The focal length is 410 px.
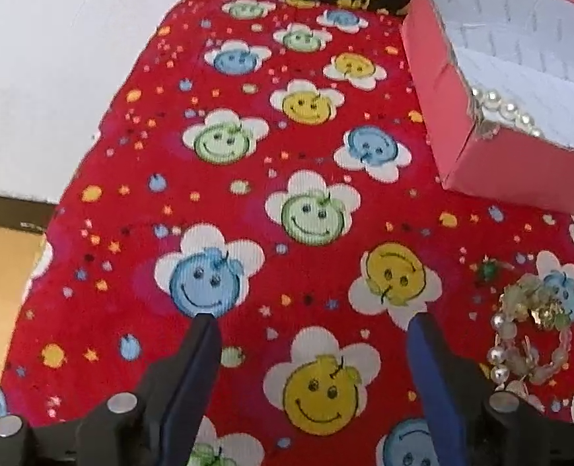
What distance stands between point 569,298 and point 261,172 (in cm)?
16.1

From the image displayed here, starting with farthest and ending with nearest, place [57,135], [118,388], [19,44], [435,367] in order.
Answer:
[57,135]
[19,44]
[118,388]
[435,367]

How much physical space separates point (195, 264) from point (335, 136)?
97mm

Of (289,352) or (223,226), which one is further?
(223,226)

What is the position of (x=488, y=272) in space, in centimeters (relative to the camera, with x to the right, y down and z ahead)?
(8.7, 1.7, 15.9)

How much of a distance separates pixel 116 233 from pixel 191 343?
7.6 centimetres

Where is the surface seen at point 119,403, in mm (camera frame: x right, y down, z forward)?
(-36, 36, 75)

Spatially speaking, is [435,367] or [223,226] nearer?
[435,367]

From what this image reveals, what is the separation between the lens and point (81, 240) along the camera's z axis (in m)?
0.151

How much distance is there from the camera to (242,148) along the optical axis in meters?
0.188

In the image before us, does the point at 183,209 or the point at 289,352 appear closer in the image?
the point at 289,352

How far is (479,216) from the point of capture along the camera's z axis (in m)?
0.180

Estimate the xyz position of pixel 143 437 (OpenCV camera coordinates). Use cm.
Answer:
(-2.9, 4.1, 7.0)

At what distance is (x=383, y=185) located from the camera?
185mm

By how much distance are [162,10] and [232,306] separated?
347mm

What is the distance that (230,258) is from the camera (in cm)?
15.5

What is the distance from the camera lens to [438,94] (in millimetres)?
192

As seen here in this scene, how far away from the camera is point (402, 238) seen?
169mm

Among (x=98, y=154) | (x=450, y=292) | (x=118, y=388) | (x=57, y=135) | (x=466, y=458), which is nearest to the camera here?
(x=466, y=458)

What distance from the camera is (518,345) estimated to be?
145mm

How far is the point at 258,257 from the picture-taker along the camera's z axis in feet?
0.514

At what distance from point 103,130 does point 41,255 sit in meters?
0.075
